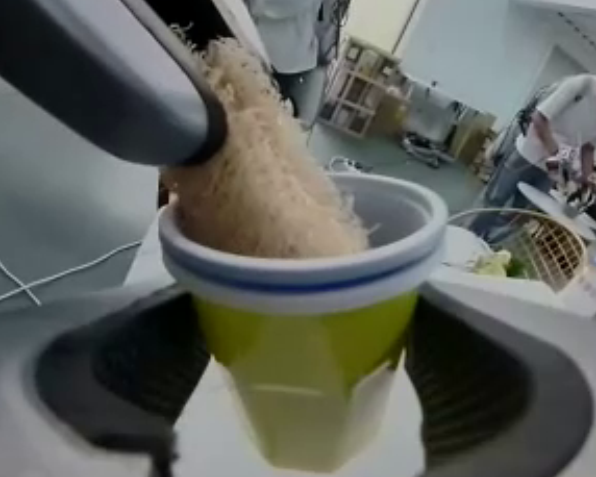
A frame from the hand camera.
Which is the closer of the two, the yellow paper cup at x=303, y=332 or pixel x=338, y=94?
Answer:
The yellow paper cup at x=303, y=332 sits closer.
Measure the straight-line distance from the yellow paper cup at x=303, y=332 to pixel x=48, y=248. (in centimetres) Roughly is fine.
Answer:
About 158 cm.
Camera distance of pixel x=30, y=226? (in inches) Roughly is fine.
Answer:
48 in from the camera.
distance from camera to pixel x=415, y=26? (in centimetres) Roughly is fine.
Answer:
Around 315 cm.
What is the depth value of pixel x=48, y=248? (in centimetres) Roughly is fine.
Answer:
122 cm.
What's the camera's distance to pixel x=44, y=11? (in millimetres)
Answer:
I'd say 35 mm.
